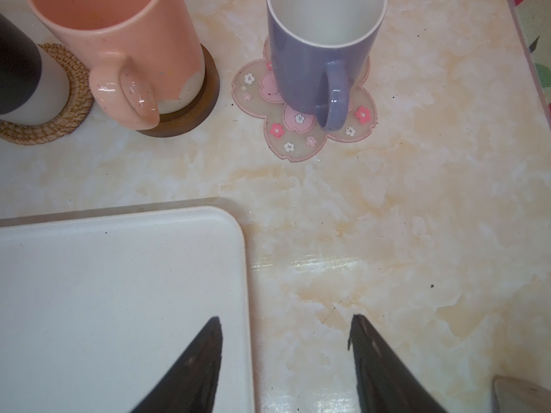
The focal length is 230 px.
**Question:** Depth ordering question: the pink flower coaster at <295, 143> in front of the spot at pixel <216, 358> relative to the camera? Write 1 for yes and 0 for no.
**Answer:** 0

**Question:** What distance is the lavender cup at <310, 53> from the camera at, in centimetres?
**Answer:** 15.7 cm

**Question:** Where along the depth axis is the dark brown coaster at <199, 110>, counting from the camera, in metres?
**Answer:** 0.231 m

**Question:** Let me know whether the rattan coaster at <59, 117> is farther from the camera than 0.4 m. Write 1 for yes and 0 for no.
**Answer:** 0

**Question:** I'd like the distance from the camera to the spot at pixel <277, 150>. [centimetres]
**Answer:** 23.2 cm

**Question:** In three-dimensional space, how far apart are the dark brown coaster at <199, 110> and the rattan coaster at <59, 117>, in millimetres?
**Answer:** 140 mm

